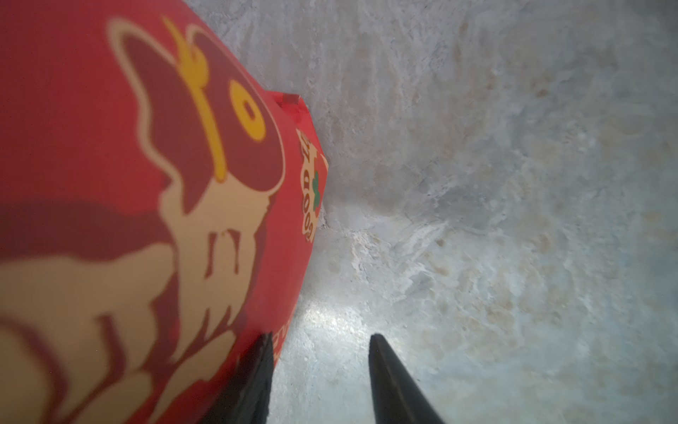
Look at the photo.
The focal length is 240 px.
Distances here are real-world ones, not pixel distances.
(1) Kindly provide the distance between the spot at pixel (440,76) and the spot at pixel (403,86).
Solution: About 0.02 m apart.
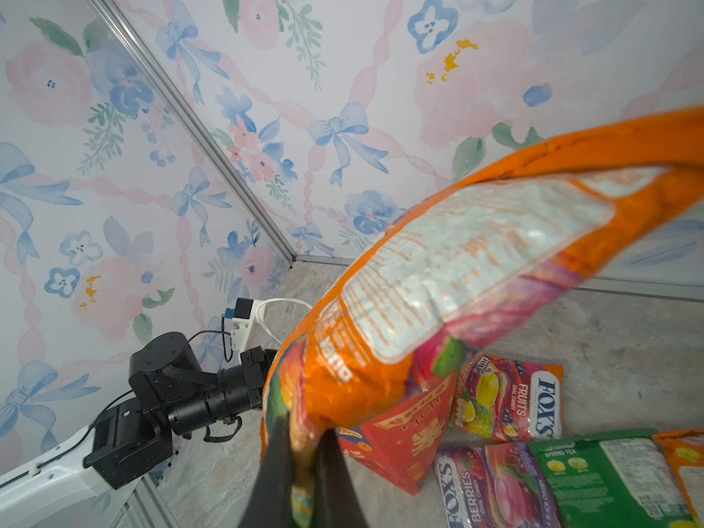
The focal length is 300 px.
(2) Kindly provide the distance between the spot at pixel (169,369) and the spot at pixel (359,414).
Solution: About 0.31 m apart.
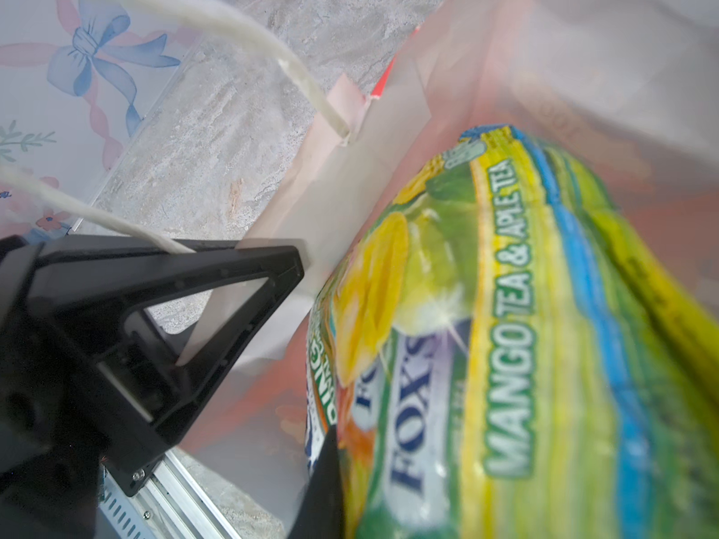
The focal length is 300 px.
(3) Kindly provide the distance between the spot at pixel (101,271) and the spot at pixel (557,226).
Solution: About 0.12 m apart.
